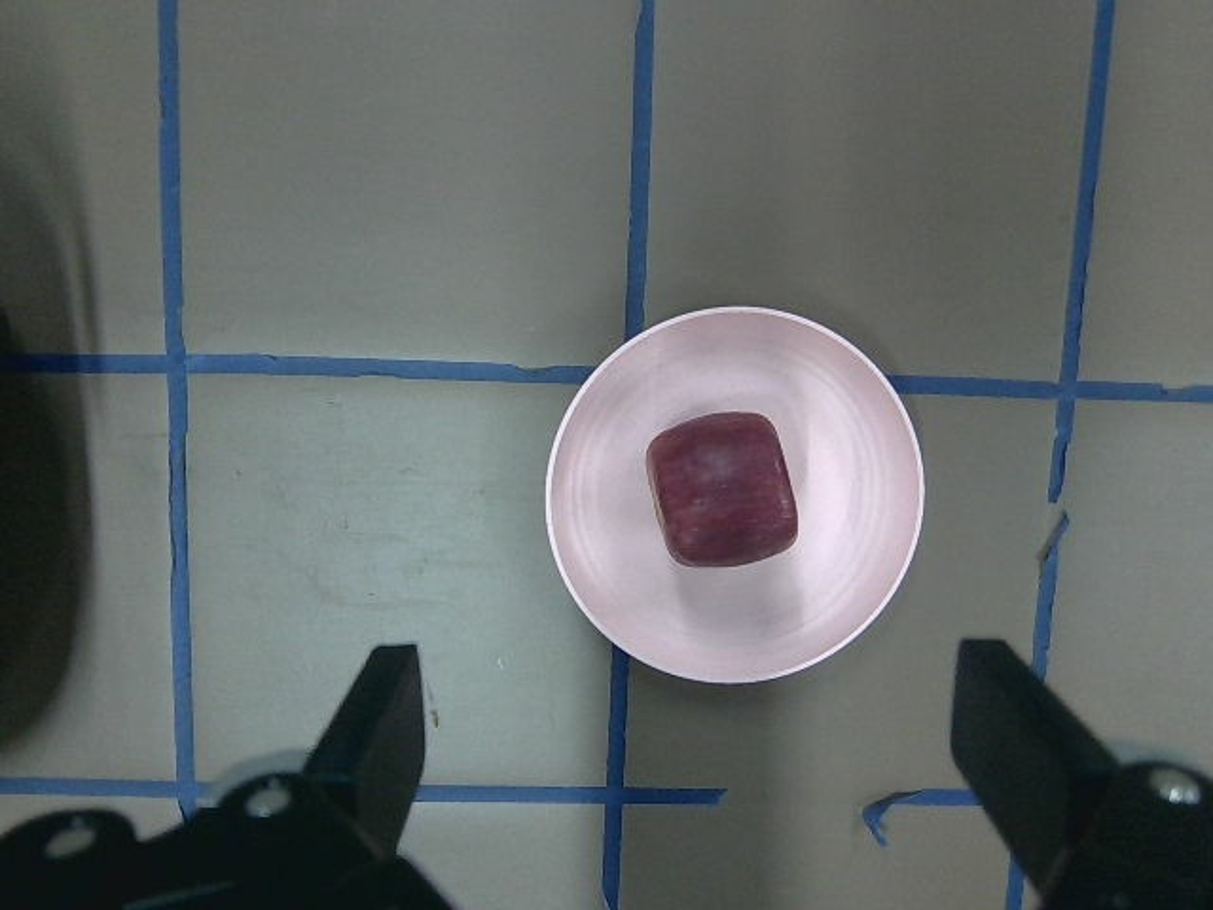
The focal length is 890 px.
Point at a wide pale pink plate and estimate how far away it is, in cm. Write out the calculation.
Pixel: (853, 550)
Endpoints: (546, 495), (923, 495)
Span in the image = 923 - 546 = 377 px
Real span ≈ 19.4 cm
Distance = focal length · real span / span in the image = 890 · 19.4 / 377 = 45.8 cm
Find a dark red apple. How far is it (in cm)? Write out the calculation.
Pixel: (721, 488)
Endpoints: (704, 415), (739, 563)
Span in the image = √((739 - 704)² + (563 - 415)²) = 152 px
Real span ≈ 7.0 cm
Distance = focal length · real span / span in the image = 890 · 7.0 / 152 = 41.0 cm
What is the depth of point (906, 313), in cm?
47.1
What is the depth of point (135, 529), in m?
0.468
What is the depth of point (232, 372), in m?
0.460
